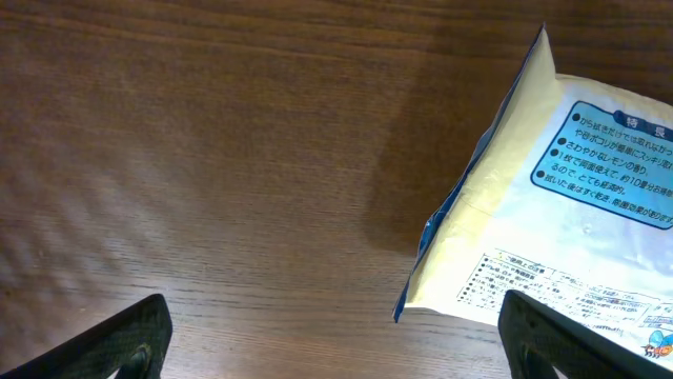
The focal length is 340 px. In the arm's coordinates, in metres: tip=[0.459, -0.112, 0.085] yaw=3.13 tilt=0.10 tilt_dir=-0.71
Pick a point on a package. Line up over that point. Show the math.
Package: pixel (548, 227)
Spot straight below the gripper: (349, 189)
Offset right in the image ≈ 0.086 m
Offset up in the image ≈ -0.001 m
Image right, in the arm's axes = (cos(yaw), sin(yaw)) = (cos(3.13), sin(3.13)) = (-1.000, 0.012)
Image up, in the arm's axes = (-sin(yaw), cos(yaw)) = (-0.012, -1.000)
Move = offset right × image right + offset up × image up = 0.086 × (-1.000, 0.012) + (-0.001) × (-0.012, -1.000) = (-0.086, 0.002) m
Target = tip + move = (0.459, -0.112) + (-0.086, 0.002) = (0.373, -0.110) m
Length of the move = √((-0.086)² + 0.002²) = 0.086 m
Lined up to begin with (within 0.02 m)? 0.086 ≥ 0.02, so no
